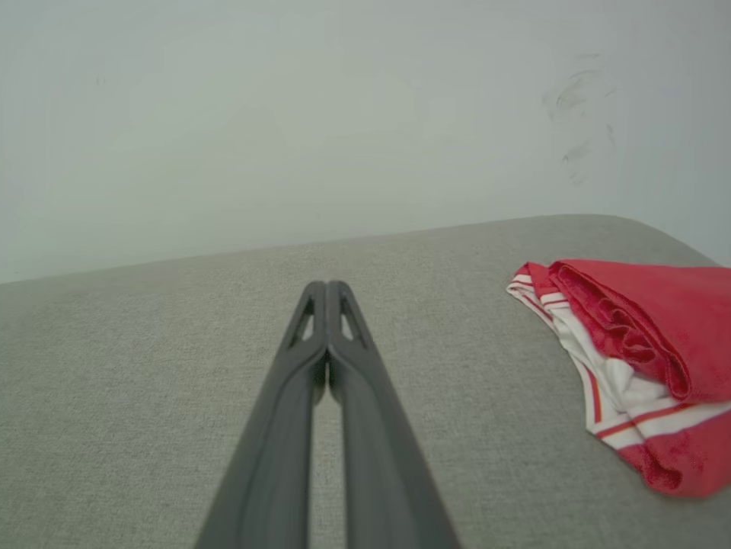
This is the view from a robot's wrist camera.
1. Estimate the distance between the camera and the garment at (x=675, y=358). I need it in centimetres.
22.0
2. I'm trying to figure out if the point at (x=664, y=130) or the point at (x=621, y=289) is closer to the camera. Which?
point at (x=621, y=289)
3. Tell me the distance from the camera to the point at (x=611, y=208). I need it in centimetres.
69.0
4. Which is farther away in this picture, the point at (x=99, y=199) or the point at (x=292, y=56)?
point at (x=99, y=199)
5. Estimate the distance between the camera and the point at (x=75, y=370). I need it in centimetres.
29.3
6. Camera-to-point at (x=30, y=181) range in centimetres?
63.5
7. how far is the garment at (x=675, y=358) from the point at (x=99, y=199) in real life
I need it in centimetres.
82.7
